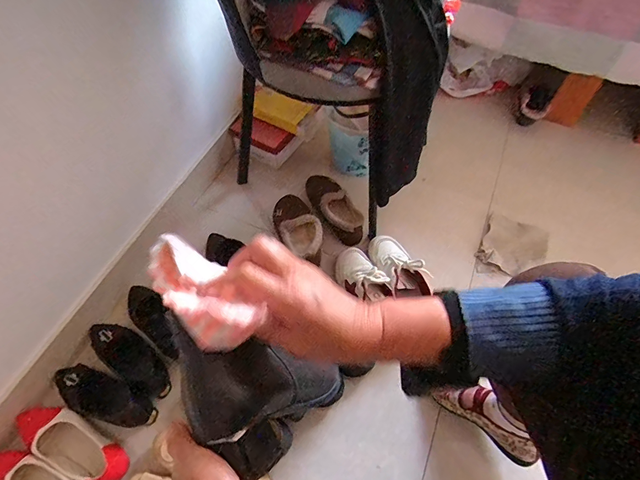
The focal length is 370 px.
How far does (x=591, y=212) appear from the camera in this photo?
1268mm

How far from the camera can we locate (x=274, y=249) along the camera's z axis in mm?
317

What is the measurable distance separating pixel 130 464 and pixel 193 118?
826mm

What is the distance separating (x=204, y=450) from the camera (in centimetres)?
29.6

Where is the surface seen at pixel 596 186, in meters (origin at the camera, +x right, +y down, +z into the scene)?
(0.891, -0.171, 1.201)

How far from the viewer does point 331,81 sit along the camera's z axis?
2.167 ft

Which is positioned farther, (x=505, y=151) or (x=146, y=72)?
(x=505, y=151)

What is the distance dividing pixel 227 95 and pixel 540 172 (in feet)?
3.26

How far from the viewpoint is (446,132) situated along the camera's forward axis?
3.817ft

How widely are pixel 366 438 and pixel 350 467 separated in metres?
0.06

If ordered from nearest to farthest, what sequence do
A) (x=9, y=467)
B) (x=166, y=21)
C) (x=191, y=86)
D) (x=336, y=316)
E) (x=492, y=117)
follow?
(x=336, y=316) < (x=9, y=467) < (x=166, y=21) < (x=191, y=86) < (x=492, y=117)

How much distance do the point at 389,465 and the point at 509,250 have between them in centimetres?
59.1

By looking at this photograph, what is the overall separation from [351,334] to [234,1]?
22.67 inches

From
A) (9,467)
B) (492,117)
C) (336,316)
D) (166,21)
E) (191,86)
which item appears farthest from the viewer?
(492,117)

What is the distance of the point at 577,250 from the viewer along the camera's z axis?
138.0 centimetres

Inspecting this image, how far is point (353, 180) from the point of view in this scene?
109.1 cm

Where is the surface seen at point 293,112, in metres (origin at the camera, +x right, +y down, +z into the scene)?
(-0.075, -0.358, 1.040)

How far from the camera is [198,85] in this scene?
0.98m

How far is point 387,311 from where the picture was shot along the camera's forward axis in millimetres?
321

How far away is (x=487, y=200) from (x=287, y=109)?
69.1 centimetres

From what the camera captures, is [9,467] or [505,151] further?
[505,151]

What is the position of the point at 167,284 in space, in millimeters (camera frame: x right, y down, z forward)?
(-123, 36, 299)

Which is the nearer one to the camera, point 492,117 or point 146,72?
point 146,72
